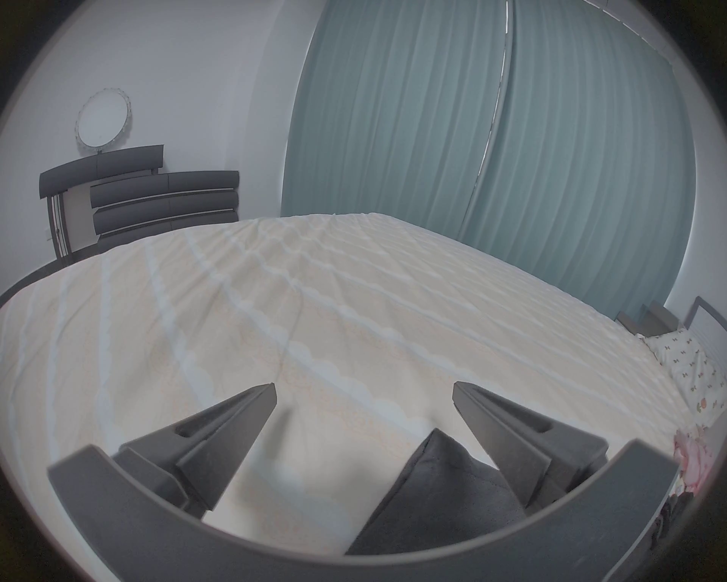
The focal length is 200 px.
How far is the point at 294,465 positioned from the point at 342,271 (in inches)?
10.19

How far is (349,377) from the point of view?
0.146m

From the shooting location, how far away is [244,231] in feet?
1.175

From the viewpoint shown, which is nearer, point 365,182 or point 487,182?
point 487,182

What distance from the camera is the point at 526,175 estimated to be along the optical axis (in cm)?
79.4

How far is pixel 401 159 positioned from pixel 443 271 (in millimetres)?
1105

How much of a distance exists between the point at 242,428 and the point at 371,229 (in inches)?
24.38

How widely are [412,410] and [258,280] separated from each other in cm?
22.4

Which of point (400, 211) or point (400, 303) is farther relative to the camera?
point (400, 211)

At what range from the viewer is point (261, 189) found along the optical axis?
1611 millimetres

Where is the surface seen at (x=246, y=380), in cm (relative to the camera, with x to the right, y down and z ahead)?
(-8.3, 6.4, 12.1)

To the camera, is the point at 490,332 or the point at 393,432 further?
the point at 490,332

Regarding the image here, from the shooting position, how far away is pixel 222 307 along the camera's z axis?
0.580 ft

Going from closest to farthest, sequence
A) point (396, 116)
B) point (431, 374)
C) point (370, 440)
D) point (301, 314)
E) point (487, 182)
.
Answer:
1. point (370, 440)
2. point (431, 374)
3. point (301, 314)
4. point (487, 182)
5. point (396, 116)

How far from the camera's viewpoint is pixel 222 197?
4.414 ft

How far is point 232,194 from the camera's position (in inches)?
55.30

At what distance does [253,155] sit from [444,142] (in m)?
1.541

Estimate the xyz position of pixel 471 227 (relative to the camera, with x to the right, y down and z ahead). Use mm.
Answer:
(664, -385, 1074)

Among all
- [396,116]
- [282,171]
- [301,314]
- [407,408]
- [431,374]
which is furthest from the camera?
[282,171]

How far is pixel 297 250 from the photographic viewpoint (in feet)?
1.119

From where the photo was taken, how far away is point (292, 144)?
1.541m

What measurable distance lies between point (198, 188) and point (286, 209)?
0.876 meters

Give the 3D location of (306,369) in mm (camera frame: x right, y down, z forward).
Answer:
(-44, 61, 143)
